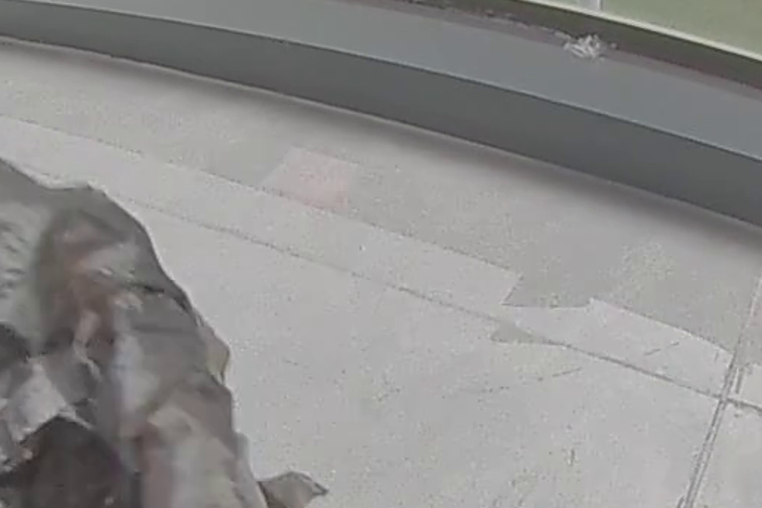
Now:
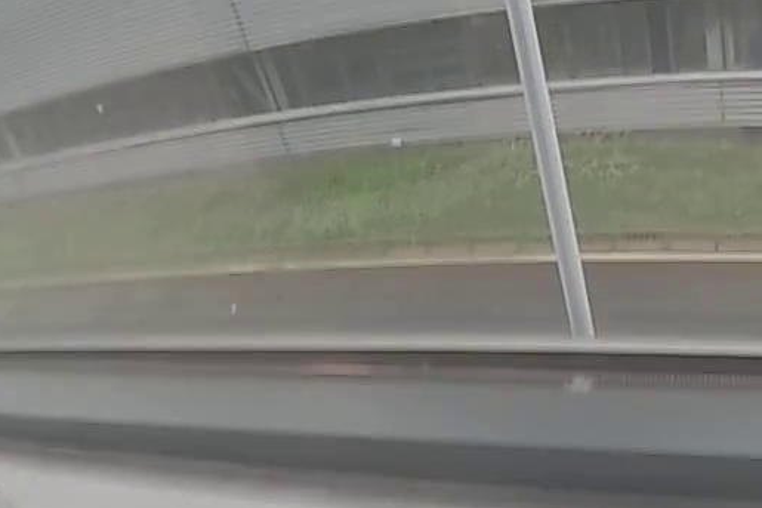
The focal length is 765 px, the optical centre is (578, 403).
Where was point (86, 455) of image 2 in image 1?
[27, 46]
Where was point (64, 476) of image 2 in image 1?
out of view
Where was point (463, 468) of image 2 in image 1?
[433, 108]
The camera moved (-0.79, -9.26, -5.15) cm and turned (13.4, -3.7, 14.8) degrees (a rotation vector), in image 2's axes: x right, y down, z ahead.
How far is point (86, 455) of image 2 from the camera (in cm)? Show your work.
In image 1: (27, 46)
Lens distortion: too large to triangulate
Estimated depth ≈ 63.3 cm
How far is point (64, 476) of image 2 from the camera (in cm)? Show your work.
In image 1: out of view, so can't triangulate
Estimated depth ≈ 61.9 cm
